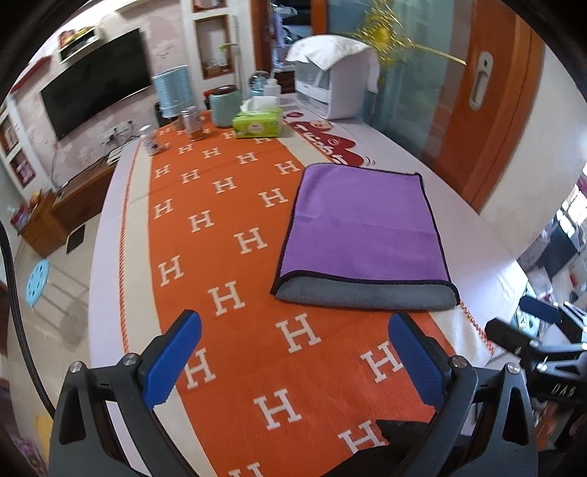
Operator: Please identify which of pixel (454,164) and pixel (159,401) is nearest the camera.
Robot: Pixel (159,401)
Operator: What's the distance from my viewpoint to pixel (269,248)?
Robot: 36.4 cm
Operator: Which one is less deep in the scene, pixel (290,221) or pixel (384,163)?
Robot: Pixel (290,221)
